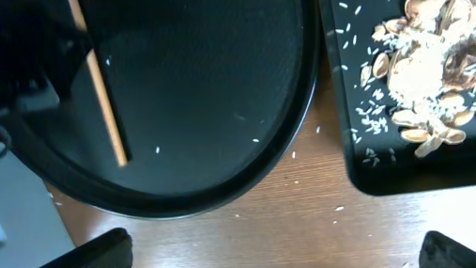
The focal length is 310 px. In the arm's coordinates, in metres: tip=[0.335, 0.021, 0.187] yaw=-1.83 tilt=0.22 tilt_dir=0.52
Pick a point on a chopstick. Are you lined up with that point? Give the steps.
Chopstick: pixel (111, 125)
Spot straight below the gripper: (309, 116)
Offset right in the picture ≈ -0.204 m
Offset up in the picture ≈ -0.018 m
Picture right, in the arm's axes = (cos(yaw), sin(yaw)) = (cos(-1.83), sin(-1.83)) = (-0.256, -0.967)
Picture up, in the arm's axes = (-sin(yaw), cos(yaw)) = (0.967, -0.256)
Move = offset right × picture right + offset up × picture up = -0.204 × (-0.256, -0.967) + (-0.018) × (0.967, -0.256) = (0.035, 0.202) m
Goal = tip + move = (0.335, 0.021) + (0.035, 0.202) = (0.370, 0.223) m
Length of the move = √(0.035² + 0.202²) = 0.205 m
Lined up (within 0.02 m)? 0.205 ≥ 0.02, so no
